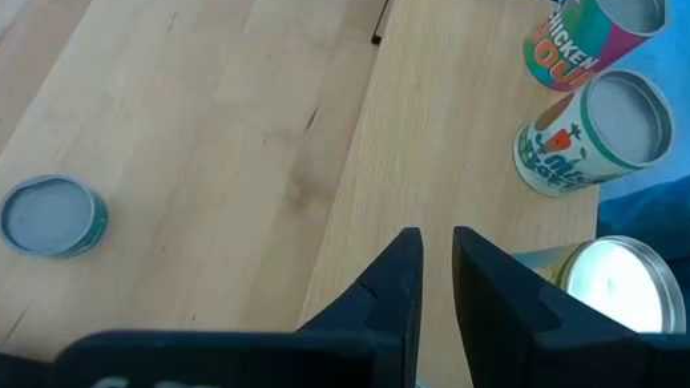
[request] Align with the teal-sided can at column 52, row 211: left or right?
[reply] Left
[request] How far does the hand have to reach forward to get level with the teal-sided can at column 52, row 211 (metres)?
[reply] About 0.210 meters
